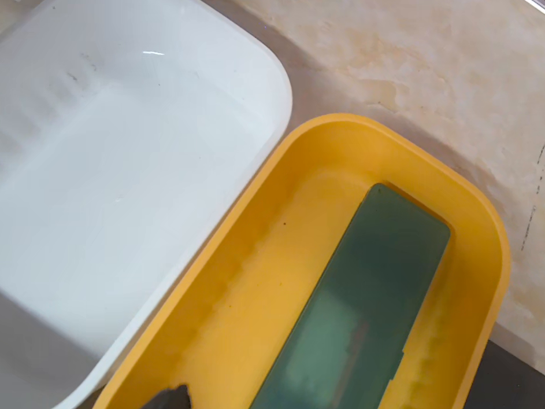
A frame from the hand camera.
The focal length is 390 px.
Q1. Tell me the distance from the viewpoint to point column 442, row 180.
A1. Its depth is about 245 millimeters.

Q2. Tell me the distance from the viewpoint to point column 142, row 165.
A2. Its depth is about 312 millimeters.

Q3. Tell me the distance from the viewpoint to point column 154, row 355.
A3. Its depth is about 228 millimeters.

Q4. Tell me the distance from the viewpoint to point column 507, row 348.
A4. Its depth is about 267 millimeters.

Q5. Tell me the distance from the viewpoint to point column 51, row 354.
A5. Its depth is about 277 millimeters.

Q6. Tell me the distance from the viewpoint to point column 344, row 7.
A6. Its depth is about 361 millimeters.

